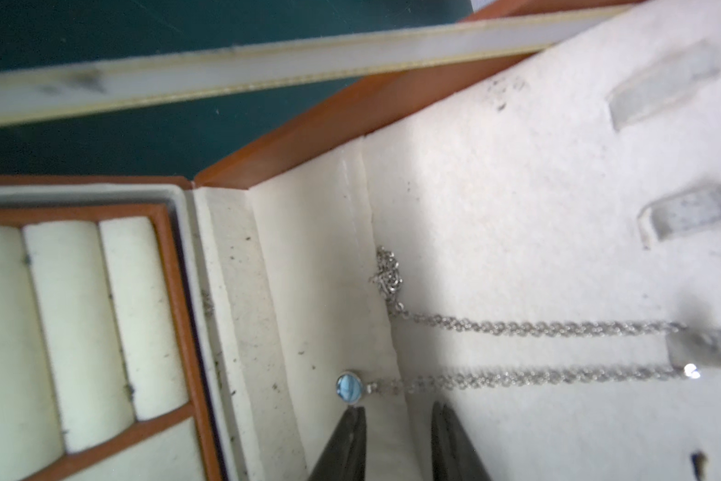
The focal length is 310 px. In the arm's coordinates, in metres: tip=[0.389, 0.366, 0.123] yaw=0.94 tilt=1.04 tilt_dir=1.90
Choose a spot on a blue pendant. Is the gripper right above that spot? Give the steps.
Blue pendant: at (351, 388)
Where the gripper would land: (396, 426)
Offset right in the image ≈ -0.011 m
Offset up in the image ≈ 0.009 m
Image right, in the arm's axes = (cos(yaw), sin(yaw)) = (cos(0.94), sin(0.94)) = (0.590, 0.808)
Image up, in the arm's axes = (-sin(yaw), cos(yaw)) = (-0.808, 0.590)
Move = offset right · image right + offset up · image up = -0.011 · (0.590, 0.808) + 0.009 · (-0.808, 0.590) = (-0.014, -0.004) m
Goal = tip + move = (0.389, 0.366) + (-0.014, -0.004) = (0.375, 0.362) m
Length of the move = √((-0.014)² + (-0.004)²) = 0.015 m
Lined up (within 0.02 m)? 0.015 < 0.02, so yes
